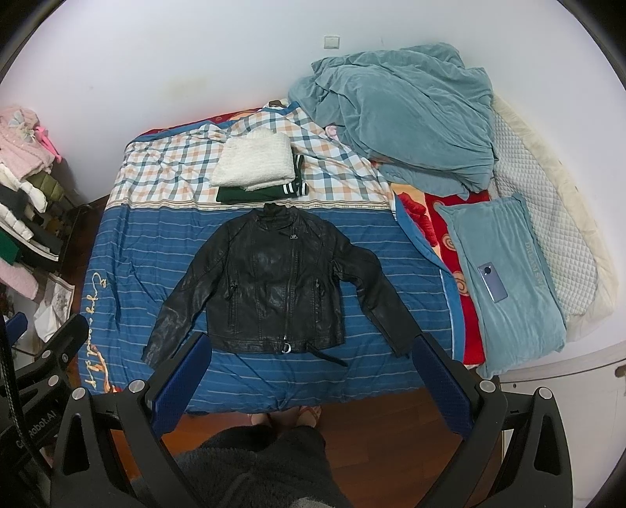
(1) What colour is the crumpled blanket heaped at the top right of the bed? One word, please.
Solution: Teal
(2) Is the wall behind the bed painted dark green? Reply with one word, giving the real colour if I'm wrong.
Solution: White
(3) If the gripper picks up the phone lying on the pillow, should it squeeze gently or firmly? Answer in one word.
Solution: Gently
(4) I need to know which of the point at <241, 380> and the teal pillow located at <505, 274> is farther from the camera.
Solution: Farther: the teal pillow located at <505, 274>
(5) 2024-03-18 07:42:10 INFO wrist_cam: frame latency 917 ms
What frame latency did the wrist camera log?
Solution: 917 ms
